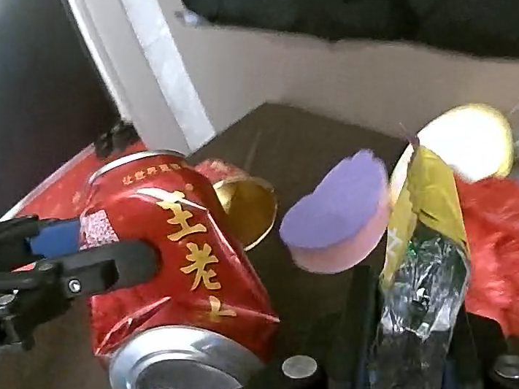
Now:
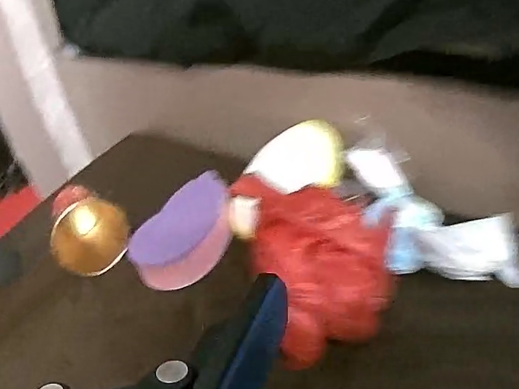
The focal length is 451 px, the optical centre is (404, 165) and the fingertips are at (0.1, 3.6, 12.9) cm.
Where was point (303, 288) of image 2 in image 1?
[494, 286]
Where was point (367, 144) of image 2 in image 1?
out of view
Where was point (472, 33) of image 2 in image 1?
out of view
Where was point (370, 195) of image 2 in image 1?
out of view
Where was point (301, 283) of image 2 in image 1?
[491, 281]
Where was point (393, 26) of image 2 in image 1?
out of view
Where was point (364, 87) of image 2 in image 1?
out of view
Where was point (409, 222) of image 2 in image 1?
out of view
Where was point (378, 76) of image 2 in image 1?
out of view
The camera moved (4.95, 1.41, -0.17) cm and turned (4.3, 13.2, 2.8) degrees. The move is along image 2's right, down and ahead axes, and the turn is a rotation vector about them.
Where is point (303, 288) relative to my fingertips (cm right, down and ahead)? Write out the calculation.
In image 1: (494, 286)
Lens distortion: too large to triangulate
Estimated depth ≈ 22.9 cm
Right of the camera ≈ -5.4 cm
Down from the camera ≈ 6.6 cm
Offset = (right, down, depth) - fingertips = (-5.4, 6.6, 22.9) - (0.1, 3.6, 12.9) = (-5.5, 3.0, 10.0) cm
Is that point where the fingertips would close? no
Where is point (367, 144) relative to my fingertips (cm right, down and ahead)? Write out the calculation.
In image 1: out of view, so can't triangulate
Estimated depth ≈ 34.7 cm
Right of the camera = (x - centre x) * depth / focal length = (367 - 404) * 34.7 / 451 = -2.8 cm
Down from the camera = (y - centre y) * depth / focal length = (144 - 165) * 34.7 / 451 = -1.6 cm
Offset = (right, down, depth) - fingertips = (-2.8, -1.6, 34.7) - (0.1, 3.6, 12.9) = (-2.9, -5.2, 21.8) cm
Is that point where the fingertips would close? no
